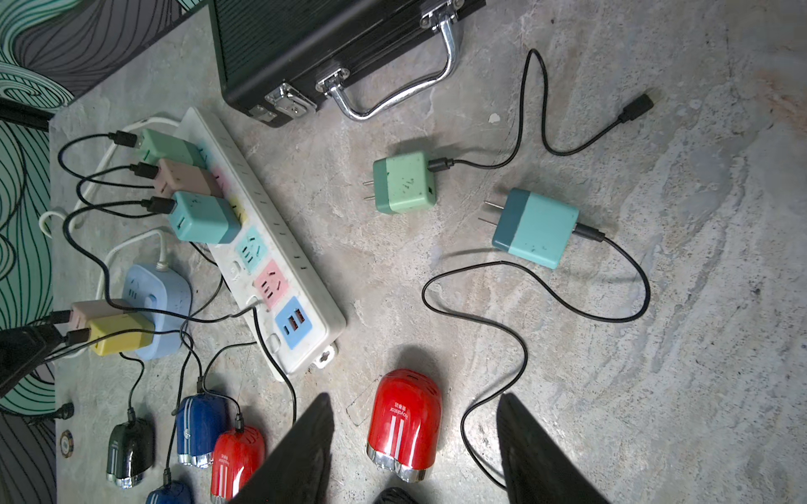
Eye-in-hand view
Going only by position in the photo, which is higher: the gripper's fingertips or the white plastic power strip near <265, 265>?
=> the white plastic power strip near <265, 265>
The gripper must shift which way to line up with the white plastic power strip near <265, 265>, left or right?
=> left
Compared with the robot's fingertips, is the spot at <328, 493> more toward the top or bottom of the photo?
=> bottom
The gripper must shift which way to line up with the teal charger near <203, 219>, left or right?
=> left
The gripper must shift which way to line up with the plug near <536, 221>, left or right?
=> right
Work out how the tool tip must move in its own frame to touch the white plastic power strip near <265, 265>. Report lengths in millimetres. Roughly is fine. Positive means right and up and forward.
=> [-143, -47, +175]
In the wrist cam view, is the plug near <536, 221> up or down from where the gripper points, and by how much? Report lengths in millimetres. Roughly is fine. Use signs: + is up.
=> +19
